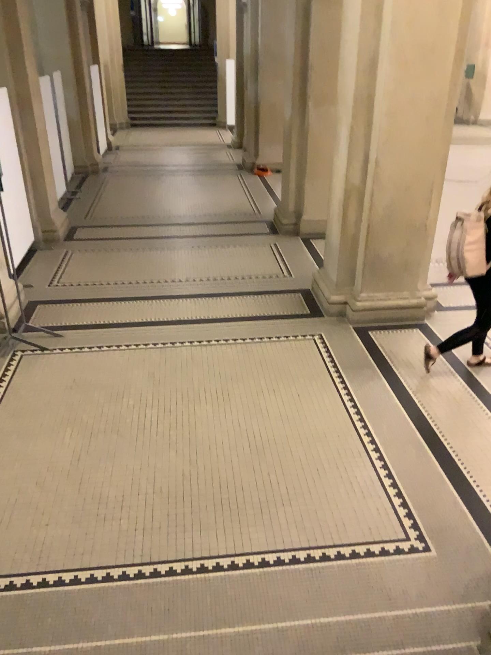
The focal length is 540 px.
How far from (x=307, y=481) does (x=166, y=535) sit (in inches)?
35.7

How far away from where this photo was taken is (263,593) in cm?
263

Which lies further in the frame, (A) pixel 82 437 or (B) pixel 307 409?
(B) pixel 307 409

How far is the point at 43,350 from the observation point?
4633mm

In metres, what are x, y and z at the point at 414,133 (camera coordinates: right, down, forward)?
(1.41, -1.56, 4.53)

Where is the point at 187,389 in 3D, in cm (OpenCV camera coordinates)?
(-45, 53, 420)

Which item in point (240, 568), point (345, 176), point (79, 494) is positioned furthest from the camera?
point (345, 176)

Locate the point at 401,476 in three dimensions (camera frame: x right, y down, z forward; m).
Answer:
(0.97, 0.96, 3.35)

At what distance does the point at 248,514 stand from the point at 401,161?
319 centimetres

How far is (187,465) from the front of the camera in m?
3.45

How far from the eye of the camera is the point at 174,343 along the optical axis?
188 inches

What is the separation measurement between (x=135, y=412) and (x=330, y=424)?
1.40 m

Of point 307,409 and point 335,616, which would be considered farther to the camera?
point 307,409

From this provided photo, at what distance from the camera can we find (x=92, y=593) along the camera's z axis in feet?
8.66

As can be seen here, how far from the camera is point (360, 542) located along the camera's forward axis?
292cm

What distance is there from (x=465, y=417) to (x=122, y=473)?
2351mm

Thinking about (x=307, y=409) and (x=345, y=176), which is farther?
(x=345, y=176)

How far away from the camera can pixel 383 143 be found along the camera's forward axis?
15.1 ft

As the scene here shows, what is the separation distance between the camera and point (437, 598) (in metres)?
2.60

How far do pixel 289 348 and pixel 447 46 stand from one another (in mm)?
2675

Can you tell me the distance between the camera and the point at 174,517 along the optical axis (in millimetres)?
3062

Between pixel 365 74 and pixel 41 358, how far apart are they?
11.7 feet

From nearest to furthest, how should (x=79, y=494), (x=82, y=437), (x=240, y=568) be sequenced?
(x=240, y=568), (x=79, y=494), (x=82, y=437)
